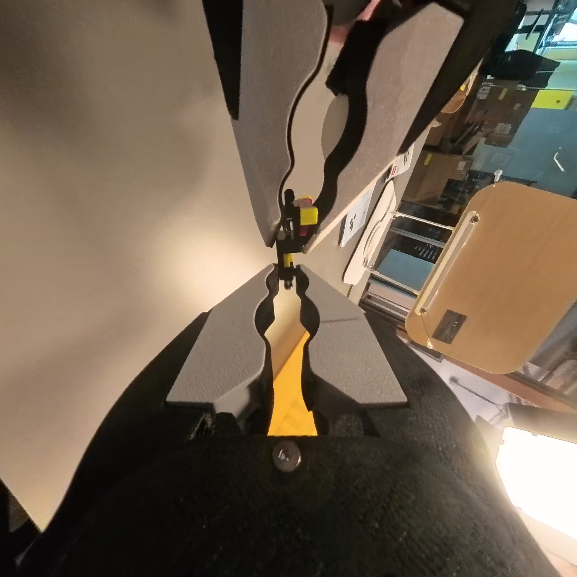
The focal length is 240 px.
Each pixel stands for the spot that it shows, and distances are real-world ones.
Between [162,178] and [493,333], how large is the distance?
0.615 metres

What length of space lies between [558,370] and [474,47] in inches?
187.85

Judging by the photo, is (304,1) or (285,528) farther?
(304,1)

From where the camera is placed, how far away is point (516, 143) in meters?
4.119

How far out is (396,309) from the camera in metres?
4.527

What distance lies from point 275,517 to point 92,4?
17.0 cm

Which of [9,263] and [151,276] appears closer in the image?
[9,263]

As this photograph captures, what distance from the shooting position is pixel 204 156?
0.152m

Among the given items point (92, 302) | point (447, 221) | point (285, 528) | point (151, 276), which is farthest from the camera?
point (447, 221)

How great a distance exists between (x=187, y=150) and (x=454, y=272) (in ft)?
1.689

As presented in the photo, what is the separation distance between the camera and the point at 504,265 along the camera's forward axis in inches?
17.80

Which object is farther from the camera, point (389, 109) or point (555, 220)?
point (555, 220)

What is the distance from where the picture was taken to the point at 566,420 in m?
0.642

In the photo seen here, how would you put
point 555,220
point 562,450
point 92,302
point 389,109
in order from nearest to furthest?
point 389,109, point 92,302, point 555,220, point 562,450

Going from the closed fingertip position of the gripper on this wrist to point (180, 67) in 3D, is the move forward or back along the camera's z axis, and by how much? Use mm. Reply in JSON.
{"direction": "back", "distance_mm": 32}

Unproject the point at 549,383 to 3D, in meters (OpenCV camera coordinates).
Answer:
(3.435, 1.257, 3.189)

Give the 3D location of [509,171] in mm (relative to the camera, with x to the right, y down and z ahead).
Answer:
(3952, -2101, 4334)

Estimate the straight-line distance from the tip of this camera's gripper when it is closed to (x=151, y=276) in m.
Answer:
0.090

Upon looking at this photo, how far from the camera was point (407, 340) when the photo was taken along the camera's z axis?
284.9 cm

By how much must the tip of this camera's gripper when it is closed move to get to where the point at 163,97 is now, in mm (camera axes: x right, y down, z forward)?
(-62, -82, -32)

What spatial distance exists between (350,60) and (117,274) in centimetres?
15.4

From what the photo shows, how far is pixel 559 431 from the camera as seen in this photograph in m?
0.649

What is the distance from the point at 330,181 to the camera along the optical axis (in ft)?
0.366

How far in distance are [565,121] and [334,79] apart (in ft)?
20.395

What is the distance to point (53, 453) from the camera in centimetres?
15.6

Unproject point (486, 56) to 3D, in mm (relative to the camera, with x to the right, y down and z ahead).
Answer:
(2304, -2696, 2818)

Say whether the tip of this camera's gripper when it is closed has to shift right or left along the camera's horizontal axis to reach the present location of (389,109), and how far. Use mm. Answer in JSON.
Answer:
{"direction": "right", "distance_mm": 38}
